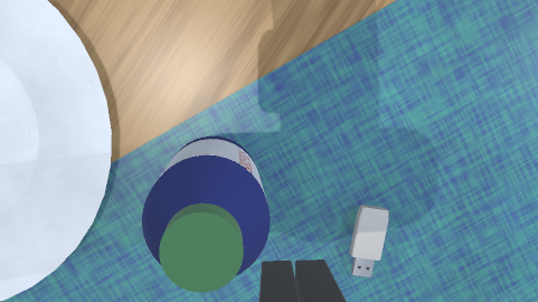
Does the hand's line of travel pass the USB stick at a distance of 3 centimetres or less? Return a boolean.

False

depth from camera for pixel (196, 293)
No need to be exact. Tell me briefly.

Approximately 31 centimetres.

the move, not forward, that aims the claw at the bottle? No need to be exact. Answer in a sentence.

Move the gripper 3 centimetres left and 1 centimetre up.

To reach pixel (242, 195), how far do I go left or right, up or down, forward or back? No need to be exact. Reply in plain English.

2 centimetres left, 1 centimetre up and 6 centimetres forward in the hand's frame.

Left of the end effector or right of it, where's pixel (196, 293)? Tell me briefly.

Left.

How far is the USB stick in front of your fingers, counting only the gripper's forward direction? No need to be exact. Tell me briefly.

Something like 16 centimetres.

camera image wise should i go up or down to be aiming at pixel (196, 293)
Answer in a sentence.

The gripper should go down.

